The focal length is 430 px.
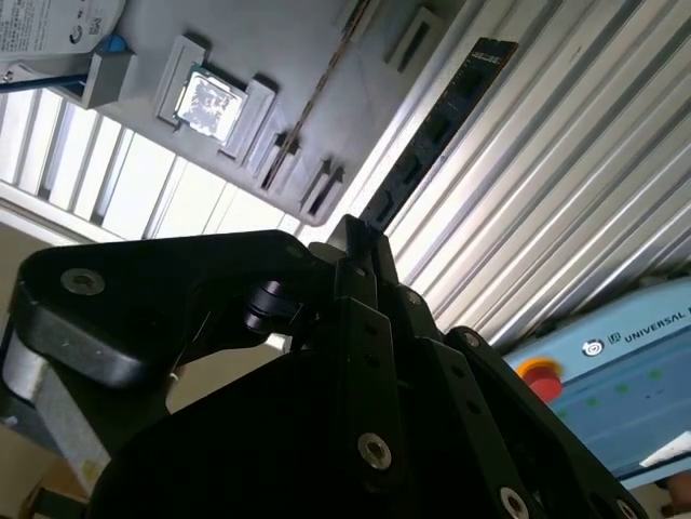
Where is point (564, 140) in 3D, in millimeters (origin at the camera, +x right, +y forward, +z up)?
(153, 295, 82)

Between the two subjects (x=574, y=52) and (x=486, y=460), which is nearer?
(x=486, y=460)

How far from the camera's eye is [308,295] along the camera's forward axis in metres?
0.108

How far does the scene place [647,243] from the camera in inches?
13.12

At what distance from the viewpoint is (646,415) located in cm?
38.3

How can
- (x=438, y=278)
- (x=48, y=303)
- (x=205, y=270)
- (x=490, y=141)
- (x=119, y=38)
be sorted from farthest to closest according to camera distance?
(x=438, y=278) → (x=490, y=141) → (x=119, y=38) → (x=205, y=270) → (x=48, y=303)

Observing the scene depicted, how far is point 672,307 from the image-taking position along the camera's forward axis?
0.323 meters

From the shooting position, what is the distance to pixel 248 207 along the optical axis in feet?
1.052

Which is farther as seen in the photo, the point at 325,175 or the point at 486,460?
the point at 325,175

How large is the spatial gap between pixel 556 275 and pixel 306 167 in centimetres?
22.2

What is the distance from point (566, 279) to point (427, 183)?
5.78 inches

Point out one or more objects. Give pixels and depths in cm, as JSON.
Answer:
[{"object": "ram", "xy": [431, 140], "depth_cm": 13.4}]

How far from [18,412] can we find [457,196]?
0.944ft

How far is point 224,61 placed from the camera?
0.265 meters

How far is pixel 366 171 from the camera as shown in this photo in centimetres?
30.7

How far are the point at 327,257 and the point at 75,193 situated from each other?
0.280 meters

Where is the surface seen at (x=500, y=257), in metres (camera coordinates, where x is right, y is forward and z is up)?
(0.124, 0.340, 0.001)

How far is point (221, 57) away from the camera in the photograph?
0.264m
